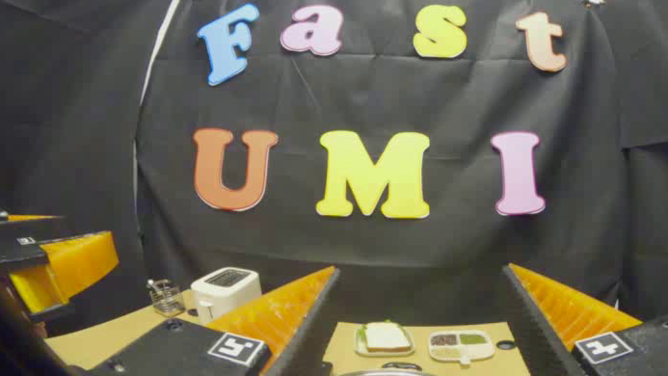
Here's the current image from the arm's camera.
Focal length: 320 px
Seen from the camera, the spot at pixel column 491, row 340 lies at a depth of 655 millimeters.
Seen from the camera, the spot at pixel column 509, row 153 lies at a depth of 875 millimeters.
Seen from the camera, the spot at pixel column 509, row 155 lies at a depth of 875 millimeters.
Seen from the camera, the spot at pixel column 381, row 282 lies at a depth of 948 millimeters.
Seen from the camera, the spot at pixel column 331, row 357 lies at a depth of 670 millimeters.
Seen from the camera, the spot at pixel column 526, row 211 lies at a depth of 846 millimeters.
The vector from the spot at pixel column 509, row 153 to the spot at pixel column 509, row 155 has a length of 7 millimeters.
